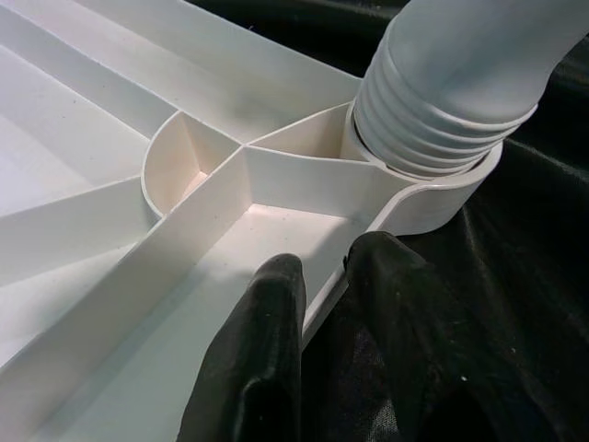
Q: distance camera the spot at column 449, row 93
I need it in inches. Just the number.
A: 4
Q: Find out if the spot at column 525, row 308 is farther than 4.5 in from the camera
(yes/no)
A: Yes.
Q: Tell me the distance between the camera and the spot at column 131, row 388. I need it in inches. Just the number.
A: 5
